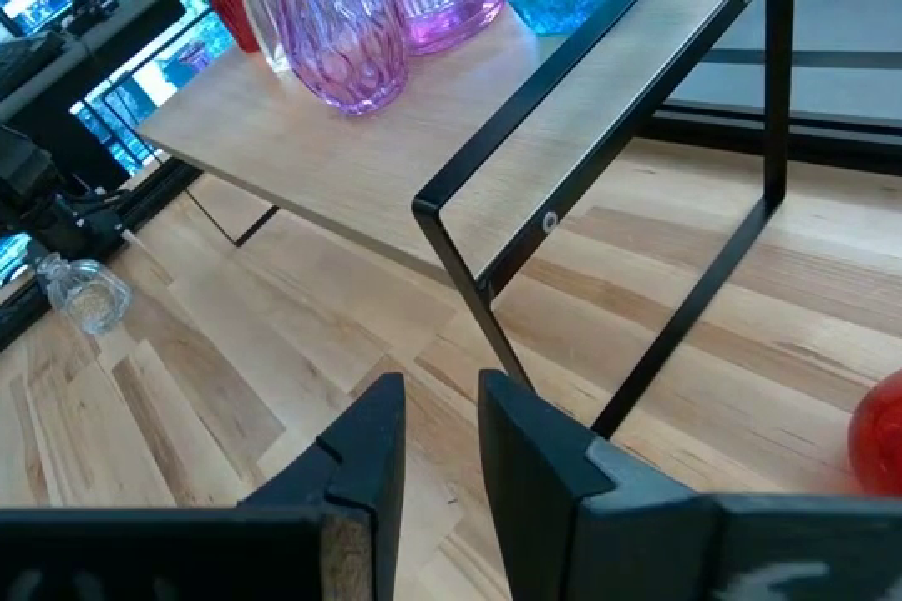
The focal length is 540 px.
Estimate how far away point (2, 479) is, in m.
0.481
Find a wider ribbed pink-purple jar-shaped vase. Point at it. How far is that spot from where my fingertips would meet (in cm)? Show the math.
Where the fingertips would meet: pixel (442, 393), depth: about 10.9 cm
Wider ribbed pink-purple jar-shaped vase: pixel (343, 44), depth: about 24.2 cm
Ahead = object depth - fingertip depth = 24.2 - 10.9 = 13.3 cm
Right of the fingertips: about -3.1 cm
Down from the fingertips: about -13.4 cm
Distance = sqrt(ahead^2 + right^2 + down^2) = sqrt(13.3^2 + (-3.1)^2 + (-13.4)^2) = 19.1 cm
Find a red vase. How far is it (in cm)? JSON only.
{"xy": [882, 419], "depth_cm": 19.5}
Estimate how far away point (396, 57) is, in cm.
25.9
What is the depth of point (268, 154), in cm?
30.2
